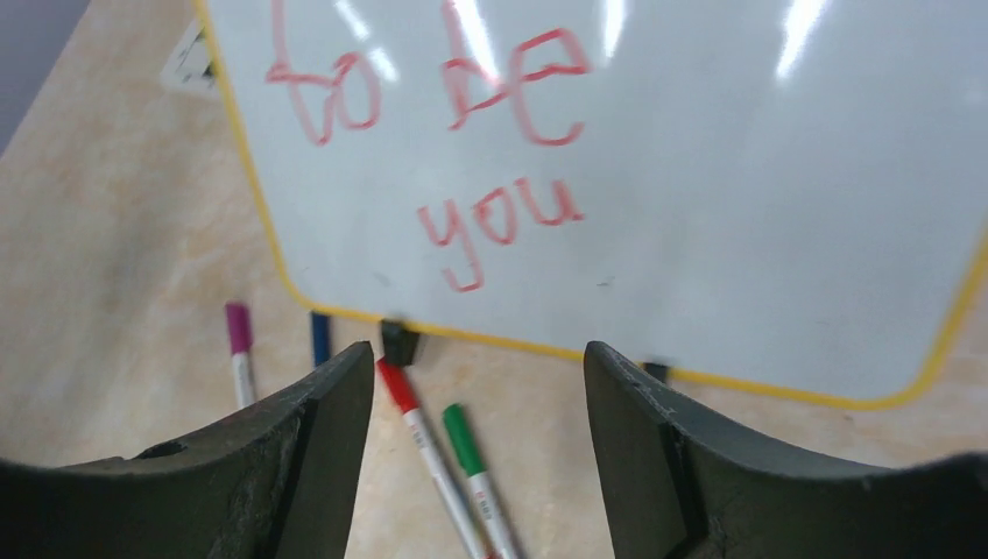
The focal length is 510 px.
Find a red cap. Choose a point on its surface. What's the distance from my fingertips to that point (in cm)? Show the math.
Where the fingertips would meet: pixel (480, 352), depth ≈ 14.9 cm
Red cap: pixel (393, 375), depth ≈ 31.7 cm
Ahead = object depth − fingertip depth = 31.7 − 14.9 = 16.8 cm
Right of the fingertips ≈ -6.0 cm
Down from the fingertips ≈ 3.8 cm
Straight-line distance = √(ahead² + right² + down²) = √(16.8² + (-6.0)² + 3.8²) = 18.2 cm
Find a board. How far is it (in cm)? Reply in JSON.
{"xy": [670, 179], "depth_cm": 20.8}
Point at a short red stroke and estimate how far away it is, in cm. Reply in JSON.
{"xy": [351, 61], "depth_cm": 23.5}
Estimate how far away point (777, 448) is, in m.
0.07
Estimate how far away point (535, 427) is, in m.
0.29
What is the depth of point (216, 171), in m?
0.43
